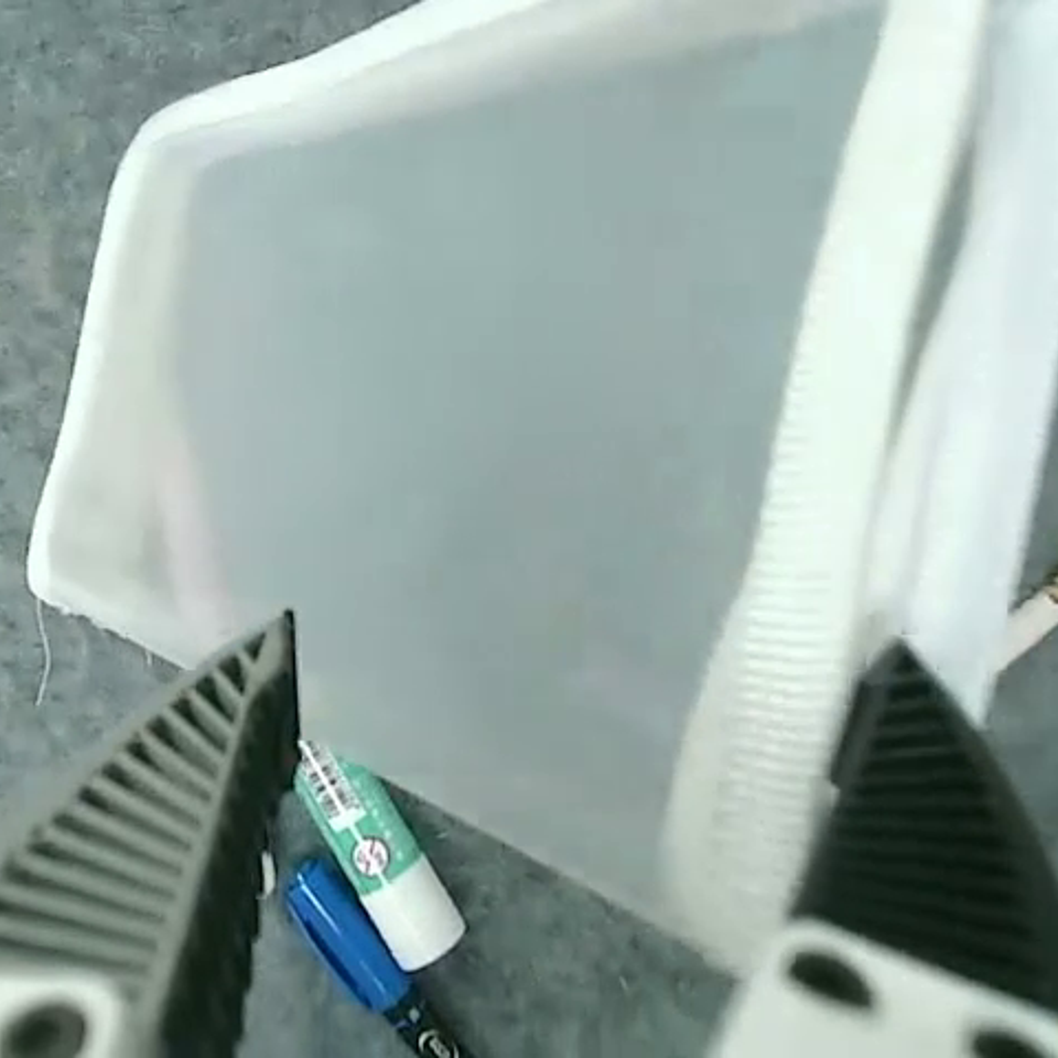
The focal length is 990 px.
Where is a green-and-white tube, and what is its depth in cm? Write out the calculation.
Pixel: (400, 891)
Endpoints: (313, 743), (439, 957)
Apparent size = √((439 − 313)² + (957 − 743)²) = 248 px
Real size ≈ 6.2 cm
Depth = focal length × real size ÷ apparent size = 990 × 6.2 ÷ 248 = 24.8 cm
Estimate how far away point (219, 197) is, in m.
0.220
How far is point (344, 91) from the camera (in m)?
0.208
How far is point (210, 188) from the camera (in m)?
0.222
